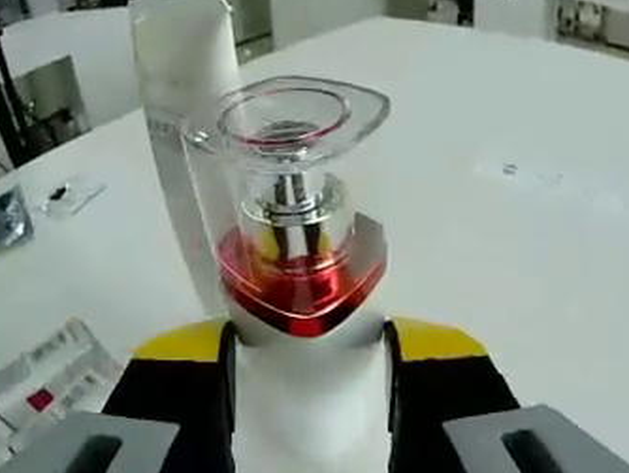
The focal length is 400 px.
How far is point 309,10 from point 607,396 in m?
2.855

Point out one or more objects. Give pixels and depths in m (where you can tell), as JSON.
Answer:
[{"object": "white table", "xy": [609, 270], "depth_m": 0.232}, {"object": "white bottle", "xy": [304, 383]}, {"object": "white tube", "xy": [185, 110]}, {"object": "small clear packet", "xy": [70, 196]}]

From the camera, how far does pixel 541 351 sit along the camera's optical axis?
0.655ft

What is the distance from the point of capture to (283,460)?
0.173 metres

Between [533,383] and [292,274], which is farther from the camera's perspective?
[533,383]

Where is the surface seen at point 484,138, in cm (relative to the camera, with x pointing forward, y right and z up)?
(38.5, 18.1, 9.7)

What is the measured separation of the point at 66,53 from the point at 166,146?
1898 millimetres

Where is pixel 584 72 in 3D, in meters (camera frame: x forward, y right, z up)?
(0.534, 0.477, 0.255)

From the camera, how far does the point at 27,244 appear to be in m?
0.298

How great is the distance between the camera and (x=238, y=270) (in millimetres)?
98

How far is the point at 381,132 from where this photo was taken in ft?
1.343

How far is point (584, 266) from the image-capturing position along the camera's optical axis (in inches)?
9.43

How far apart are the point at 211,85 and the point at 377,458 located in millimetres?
175

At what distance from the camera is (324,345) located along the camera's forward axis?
10.1 centimetres

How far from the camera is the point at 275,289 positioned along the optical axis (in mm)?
95

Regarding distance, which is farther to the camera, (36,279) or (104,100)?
(104,100)

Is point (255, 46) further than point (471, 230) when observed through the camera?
Yes

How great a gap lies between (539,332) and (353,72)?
0.476m
